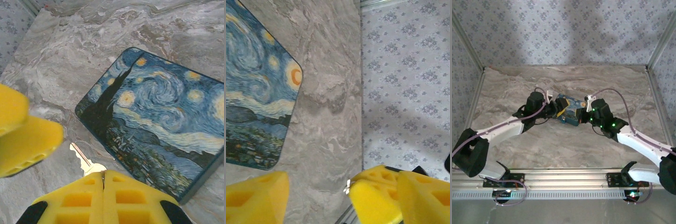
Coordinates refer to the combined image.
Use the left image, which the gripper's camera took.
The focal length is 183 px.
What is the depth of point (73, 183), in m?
0.078
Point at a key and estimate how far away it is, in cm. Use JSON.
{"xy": [84, 161], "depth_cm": 30.6}
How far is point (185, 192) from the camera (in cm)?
15.4
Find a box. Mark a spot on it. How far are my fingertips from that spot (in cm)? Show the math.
Where the fingertips would meet: pixel (103, 181), depth ≈ 9.3 cm
Box: pixel (170, 130), depth ≈ 18.2 cm
Forward = object depth - fingertip depth = 18.2 - 9.3 = 8.9 cm
Right of the fingertips ≈ 6.8 cm
Down from the fingertips ≈ -1.7 cm
Distance = sqrt(forward^2 + right^2 + down^2) = sqrt(8.9^2 + 6.8^2 + (-1.7)^2) = 11.3 cm
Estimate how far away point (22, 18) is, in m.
0.712
